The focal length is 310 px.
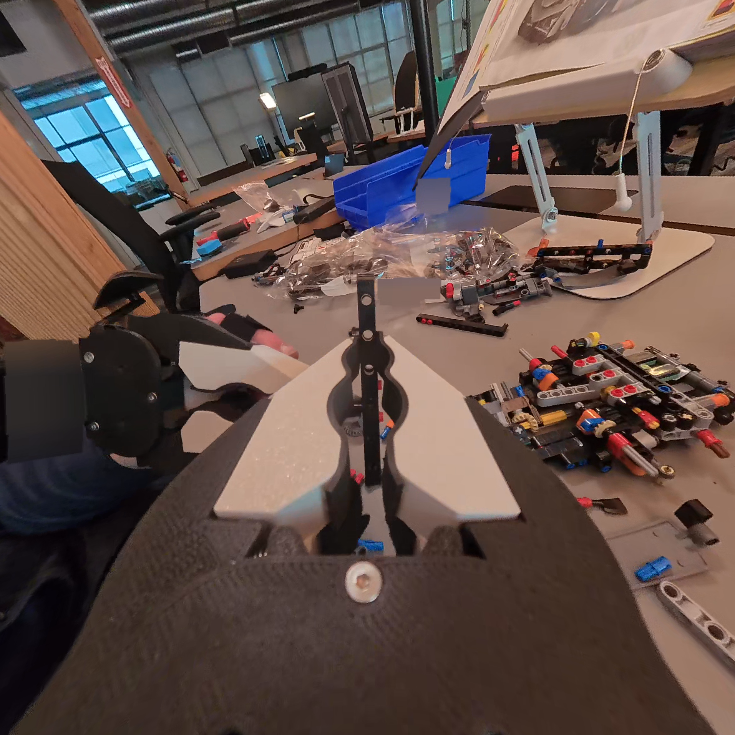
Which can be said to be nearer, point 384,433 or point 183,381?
point 183,381

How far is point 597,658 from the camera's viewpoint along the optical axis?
0.042 metres

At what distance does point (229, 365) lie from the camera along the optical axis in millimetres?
166

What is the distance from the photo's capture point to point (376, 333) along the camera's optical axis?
5.51 inches

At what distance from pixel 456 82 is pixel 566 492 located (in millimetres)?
670

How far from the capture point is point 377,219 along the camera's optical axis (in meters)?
0.614

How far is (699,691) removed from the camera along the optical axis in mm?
122

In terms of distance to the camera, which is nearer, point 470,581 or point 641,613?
point 470,581

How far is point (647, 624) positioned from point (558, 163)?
281.3 cm

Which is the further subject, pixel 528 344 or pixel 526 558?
pixel 528 344

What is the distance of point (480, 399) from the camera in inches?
8.69

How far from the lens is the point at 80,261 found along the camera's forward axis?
0.563m

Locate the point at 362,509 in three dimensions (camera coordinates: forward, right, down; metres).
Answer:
(0.215, -0.004, 0.099)

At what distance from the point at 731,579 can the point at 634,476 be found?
5.4cm

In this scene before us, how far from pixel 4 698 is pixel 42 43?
672.0 cm

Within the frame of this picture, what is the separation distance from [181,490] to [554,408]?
0.789ft

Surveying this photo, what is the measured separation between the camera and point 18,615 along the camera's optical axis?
0.733 feet

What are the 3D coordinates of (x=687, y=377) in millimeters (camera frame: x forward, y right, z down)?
(206, 212, 7)

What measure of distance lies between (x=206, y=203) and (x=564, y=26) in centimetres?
177.0

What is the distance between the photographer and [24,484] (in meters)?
0.277

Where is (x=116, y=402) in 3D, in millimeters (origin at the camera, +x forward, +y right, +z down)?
(173, -141, 19)

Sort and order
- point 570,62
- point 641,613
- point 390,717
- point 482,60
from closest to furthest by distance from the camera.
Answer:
point 390,717, point 641,613, point 570,62, point 482,60

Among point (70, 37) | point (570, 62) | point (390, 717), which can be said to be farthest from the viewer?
point (70, 37)
